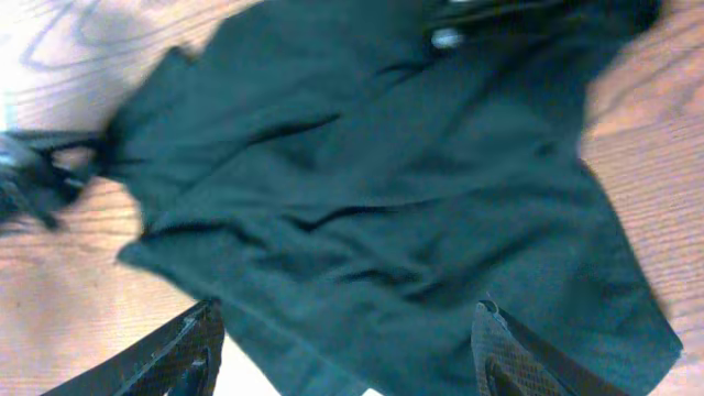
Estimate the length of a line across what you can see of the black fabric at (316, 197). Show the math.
Real size ≈ 42.6 cm
Endpoints: (135, 197), (605, 197)
Apparent size = 605 − 135 = 470 px
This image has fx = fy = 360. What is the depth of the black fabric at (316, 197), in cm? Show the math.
Distance from the camera = focal length × real size ÷ apparent size = 360 × 42.6 ÷ 470 = 32.6 cm
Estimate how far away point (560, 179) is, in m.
0.26
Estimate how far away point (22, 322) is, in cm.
43.9
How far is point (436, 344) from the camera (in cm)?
28.7
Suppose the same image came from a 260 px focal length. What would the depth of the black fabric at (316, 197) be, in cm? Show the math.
Distance from the camera = focal length × real size ÷ apparent size = 260 × 42.6 ÷ 470 = 23.6 cm
